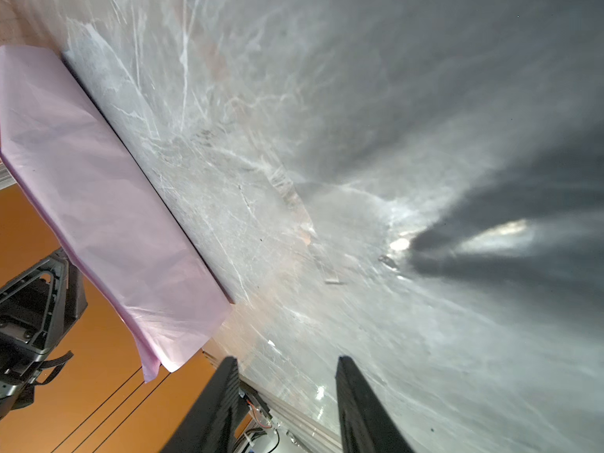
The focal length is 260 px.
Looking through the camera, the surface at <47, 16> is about 0.182 m away.
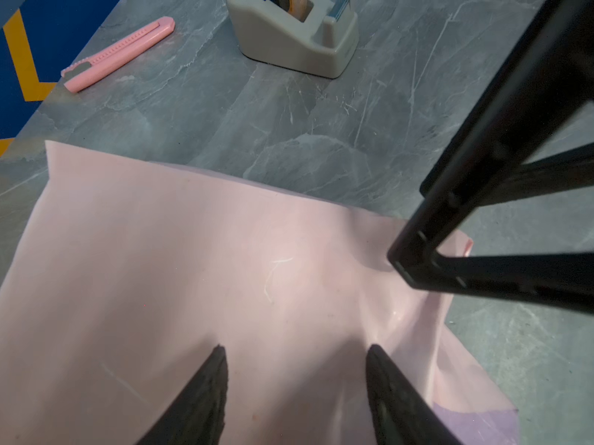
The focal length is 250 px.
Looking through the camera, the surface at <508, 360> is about 0.154 m away.
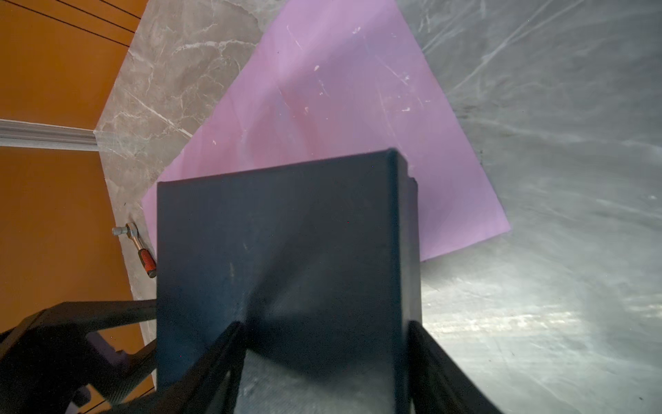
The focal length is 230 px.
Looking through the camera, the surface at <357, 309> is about 0.072 m away.
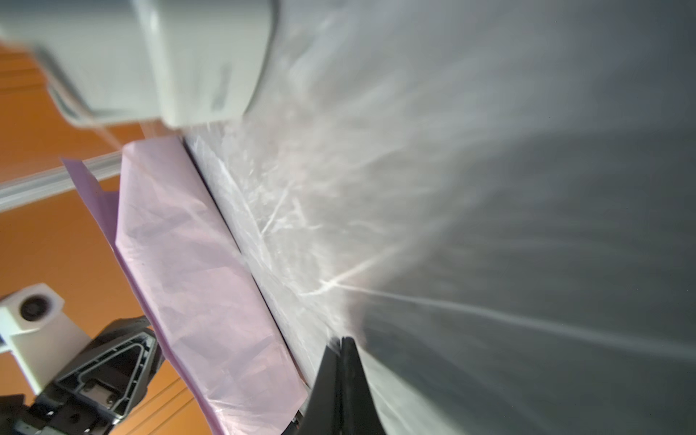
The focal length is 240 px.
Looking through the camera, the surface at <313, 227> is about 0.086 m away.
